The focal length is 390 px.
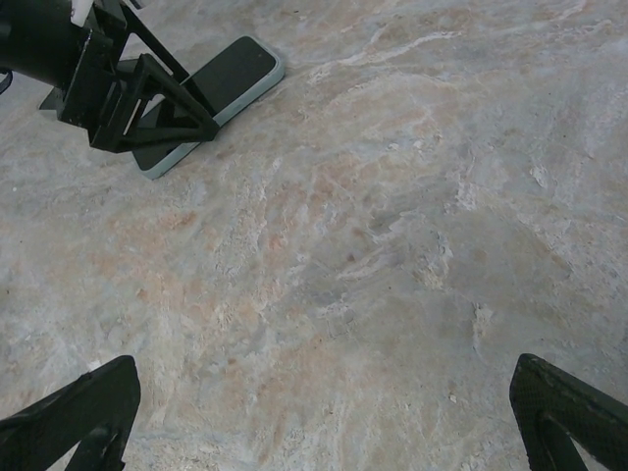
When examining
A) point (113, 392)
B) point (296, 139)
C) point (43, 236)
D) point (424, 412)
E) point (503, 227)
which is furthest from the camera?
point (43, 236)

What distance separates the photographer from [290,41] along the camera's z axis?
344mm

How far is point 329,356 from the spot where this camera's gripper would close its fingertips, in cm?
11.9

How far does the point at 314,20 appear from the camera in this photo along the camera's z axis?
346 mm

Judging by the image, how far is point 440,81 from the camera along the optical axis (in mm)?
268

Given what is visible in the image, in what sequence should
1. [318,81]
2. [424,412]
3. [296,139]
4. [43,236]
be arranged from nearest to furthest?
1. [424,412]
2. [296,139]
3. [318,81]
4. [43,236]

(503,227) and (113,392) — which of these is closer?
(113,392)

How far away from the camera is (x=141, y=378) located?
0.794ft

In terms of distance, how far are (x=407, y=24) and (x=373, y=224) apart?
0.180 metres

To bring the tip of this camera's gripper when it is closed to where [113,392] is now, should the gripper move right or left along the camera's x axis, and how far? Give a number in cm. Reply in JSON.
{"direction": "left", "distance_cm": 4.7}

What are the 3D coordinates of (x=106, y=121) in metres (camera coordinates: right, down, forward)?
(-0.137, -0.074, 0.247)

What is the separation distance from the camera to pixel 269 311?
0.765 feet

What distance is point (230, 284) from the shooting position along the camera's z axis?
25.1 cm

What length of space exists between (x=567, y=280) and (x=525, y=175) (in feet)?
0.211

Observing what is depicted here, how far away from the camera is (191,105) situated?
0.276m

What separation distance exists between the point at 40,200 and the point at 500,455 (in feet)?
1.374

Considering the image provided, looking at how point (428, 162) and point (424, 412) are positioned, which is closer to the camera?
point (424, 412)

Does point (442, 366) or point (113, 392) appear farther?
point (442, 366)

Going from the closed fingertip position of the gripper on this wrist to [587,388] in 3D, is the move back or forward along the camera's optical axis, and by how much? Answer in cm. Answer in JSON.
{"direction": "back", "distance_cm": 2.3}

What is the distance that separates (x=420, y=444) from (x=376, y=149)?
177mm

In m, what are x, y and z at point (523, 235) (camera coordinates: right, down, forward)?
(0.110, -0.001, 0.204)

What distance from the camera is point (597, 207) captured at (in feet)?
0.649

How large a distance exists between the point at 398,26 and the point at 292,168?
0.148m

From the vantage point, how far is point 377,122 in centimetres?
27.1

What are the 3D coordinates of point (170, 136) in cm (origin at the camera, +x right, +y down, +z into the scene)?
(-10.9, -7.4, 28.4)

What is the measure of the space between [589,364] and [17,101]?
0.625m

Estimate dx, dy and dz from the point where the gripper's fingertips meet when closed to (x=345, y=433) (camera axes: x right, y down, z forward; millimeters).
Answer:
(12, 63, 95)
